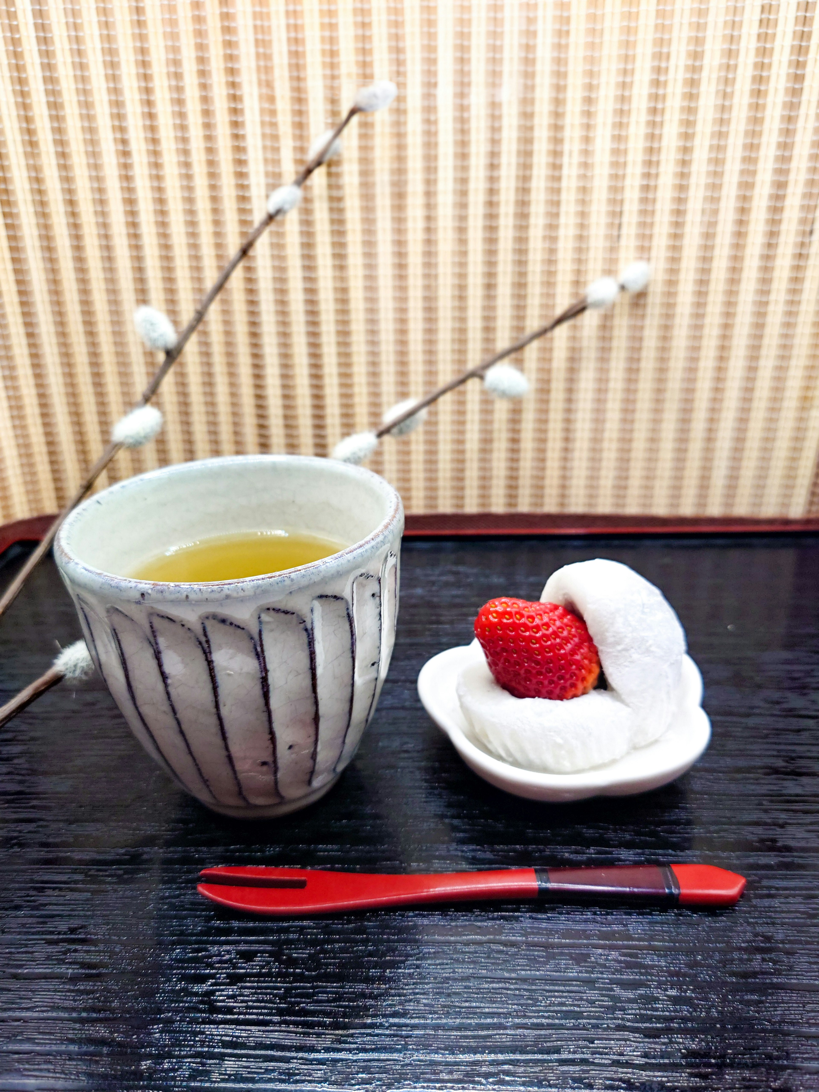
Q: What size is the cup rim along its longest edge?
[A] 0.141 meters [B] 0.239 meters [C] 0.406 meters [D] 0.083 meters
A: [D] 0.083 meters
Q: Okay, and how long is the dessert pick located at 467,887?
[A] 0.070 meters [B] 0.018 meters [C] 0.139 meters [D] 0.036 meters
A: [C] 0.139 meters
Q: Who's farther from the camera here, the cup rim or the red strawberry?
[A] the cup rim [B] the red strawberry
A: [B] the red strawberry
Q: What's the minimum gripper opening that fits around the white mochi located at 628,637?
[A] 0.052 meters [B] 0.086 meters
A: [A] 0.052 meters
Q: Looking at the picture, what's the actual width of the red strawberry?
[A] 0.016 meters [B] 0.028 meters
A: [B] 0.028 meters
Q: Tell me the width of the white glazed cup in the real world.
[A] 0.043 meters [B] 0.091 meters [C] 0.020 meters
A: [B] 0.091 meters
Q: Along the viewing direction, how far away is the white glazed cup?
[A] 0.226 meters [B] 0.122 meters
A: [A] 0.226 meters
